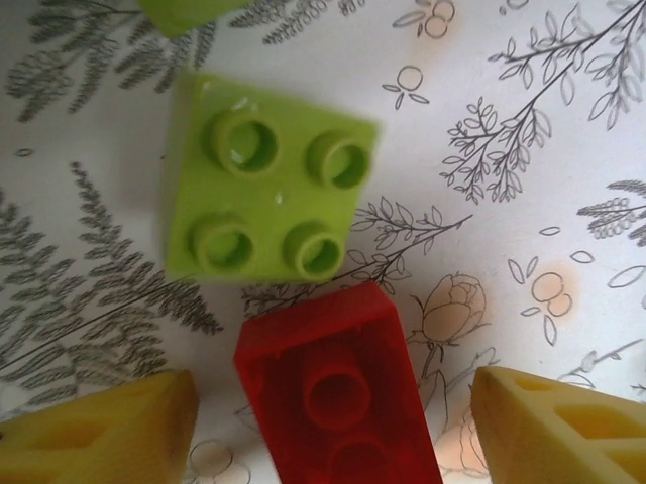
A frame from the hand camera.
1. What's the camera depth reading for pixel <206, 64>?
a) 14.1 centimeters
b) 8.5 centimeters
b
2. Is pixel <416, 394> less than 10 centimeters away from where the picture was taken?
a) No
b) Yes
b
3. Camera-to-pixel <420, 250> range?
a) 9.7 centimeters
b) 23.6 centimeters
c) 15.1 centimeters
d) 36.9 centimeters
a
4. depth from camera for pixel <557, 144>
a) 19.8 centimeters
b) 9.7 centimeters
b
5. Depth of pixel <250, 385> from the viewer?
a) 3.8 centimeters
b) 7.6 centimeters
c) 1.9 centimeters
b
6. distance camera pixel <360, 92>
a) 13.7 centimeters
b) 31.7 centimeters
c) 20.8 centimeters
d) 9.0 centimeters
d
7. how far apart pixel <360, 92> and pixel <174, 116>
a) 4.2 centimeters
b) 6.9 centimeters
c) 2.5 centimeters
a
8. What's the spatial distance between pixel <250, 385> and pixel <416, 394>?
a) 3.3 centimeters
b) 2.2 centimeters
a
